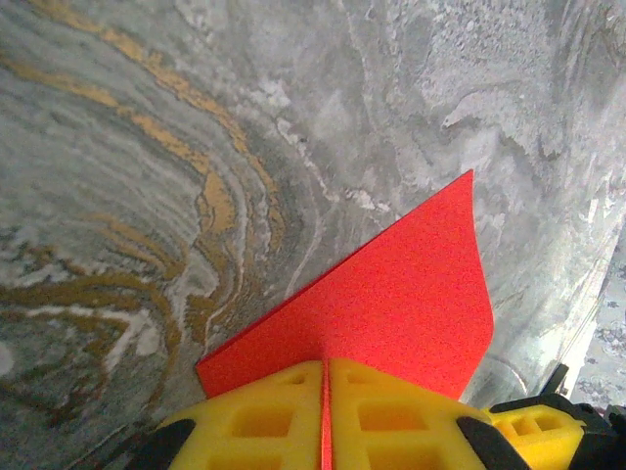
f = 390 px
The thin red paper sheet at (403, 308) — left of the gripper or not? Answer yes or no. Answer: No
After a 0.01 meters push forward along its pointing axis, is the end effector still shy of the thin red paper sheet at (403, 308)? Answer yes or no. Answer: Yes
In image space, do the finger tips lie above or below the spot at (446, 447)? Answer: Above
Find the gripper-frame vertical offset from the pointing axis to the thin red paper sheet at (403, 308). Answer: Up 0.003 meters
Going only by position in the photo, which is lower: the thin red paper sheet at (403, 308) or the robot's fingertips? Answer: The robot's fingertips
